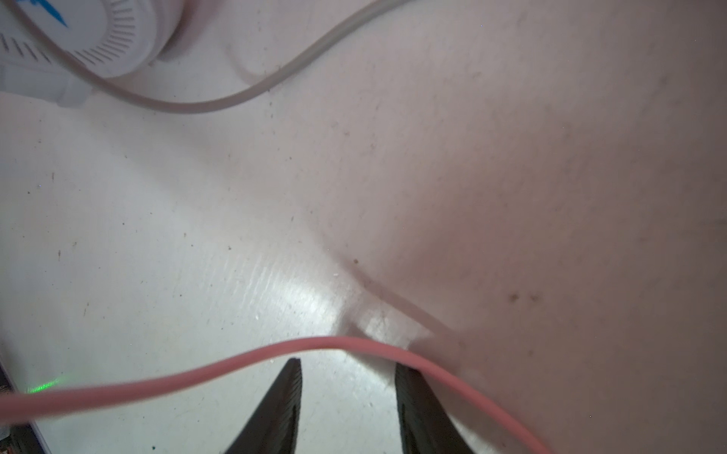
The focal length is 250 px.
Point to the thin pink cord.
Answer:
(276, 350)

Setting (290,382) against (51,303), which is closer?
(290,382)

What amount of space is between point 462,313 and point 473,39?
0.269 feet

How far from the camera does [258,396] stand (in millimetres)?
132

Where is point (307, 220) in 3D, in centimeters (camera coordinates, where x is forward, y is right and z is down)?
(11.0, -1.8, -0.2)

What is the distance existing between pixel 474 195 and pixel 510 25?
0.152ft

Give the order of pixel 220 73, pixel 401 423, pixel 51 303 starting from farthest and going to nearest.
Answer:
1. pixel 51 303
2. pixel 220 73
3. pixel 401 423

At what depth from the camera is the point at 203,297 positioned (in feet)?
0.473

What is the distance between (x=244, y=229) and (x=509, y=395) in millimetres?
123

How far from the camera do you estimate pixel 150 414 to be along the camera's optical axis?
181mm

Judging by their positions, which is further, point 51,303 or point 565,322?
point 51,303

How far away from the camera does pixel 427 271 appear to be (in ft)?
0.296

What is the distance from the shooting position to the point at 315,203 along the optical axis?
10.7cm

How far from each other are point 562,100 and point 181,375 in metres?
0.223

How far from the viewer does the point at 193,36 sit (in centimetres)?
12.9

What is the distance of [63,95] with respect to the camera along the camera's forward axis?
138 mm

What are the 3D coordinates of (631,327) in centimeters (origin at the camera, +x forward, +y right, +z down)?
(6.9, 7.6, 2.6)

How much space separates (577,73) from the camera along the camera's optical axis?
69 mm
